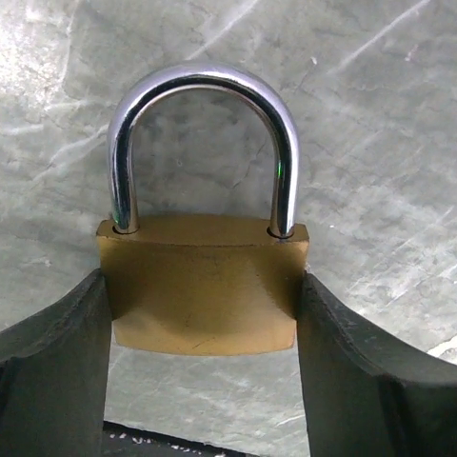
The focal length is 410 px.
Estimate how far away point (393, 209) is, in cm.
15.2
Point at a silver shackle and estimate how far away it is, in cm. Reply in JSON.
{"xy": [192, 75], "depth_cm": 10.6}
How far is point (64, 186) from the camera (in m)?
0.129
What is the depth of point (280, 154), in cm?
11.6
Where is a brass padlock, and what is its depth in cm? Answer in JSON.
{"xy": [204, 270], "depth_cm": 12.7}
